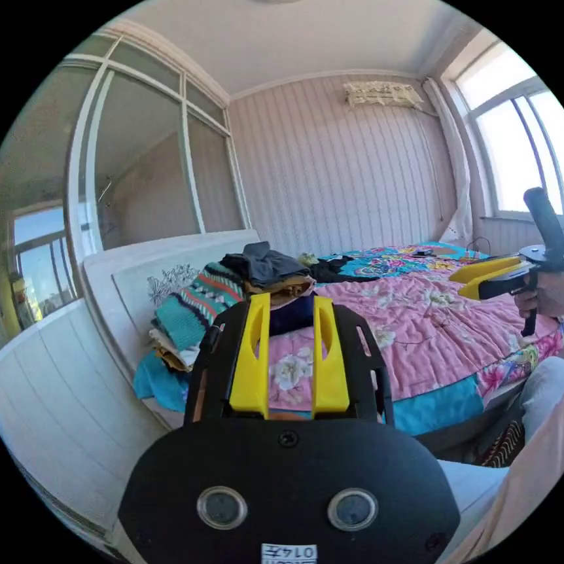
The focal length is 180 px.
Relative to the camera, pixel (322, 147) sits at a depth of 2.2 m.
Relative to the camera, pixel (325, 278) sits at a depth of 1.4 m.
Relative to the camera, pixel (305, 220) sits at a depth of 2.5 m.
